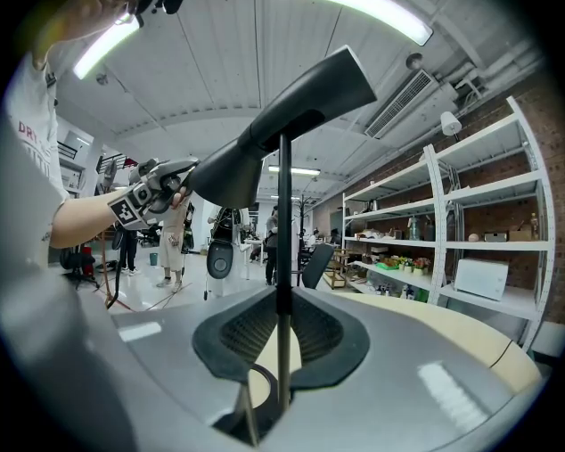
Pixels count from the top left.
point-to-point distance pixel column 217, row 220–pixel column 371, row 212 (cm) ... 218
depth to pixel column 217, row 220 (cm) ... 148
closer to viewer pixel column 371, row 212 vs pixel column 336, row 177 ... pixel column 371, row 212
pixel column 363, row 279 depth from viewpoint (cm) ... 227
